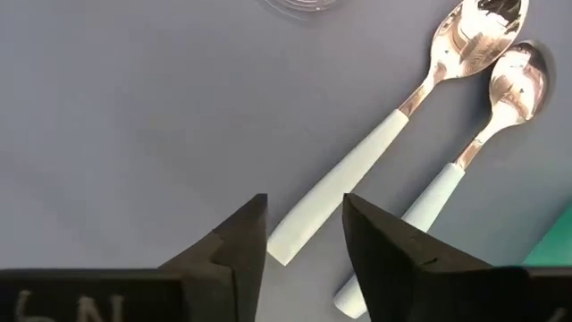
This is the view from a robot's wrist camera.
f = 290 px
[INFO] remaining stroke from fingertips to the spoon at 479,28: 4 cm
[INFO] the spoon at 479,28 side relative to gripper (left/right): Right
